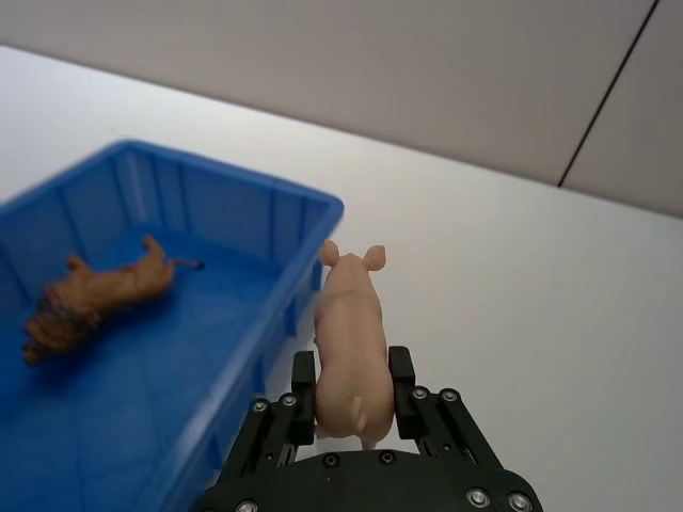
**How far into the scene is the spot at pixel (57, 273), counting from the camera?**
27.5 cm

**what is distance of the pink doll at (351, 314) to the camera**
16.8 cm

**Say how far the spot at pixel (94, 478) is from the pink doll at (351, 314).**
15.5 cm

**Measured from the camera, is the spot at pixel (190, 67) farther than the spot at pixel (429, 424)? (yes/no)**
yes

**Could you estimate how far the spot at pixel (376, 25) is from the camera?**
45.5 cm

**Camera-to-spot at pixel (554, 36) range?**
41.2 cm

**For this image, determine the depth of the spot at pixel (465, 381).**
27.7 cm

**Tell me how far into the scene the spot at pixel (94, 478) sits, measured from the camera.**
20.3 cm

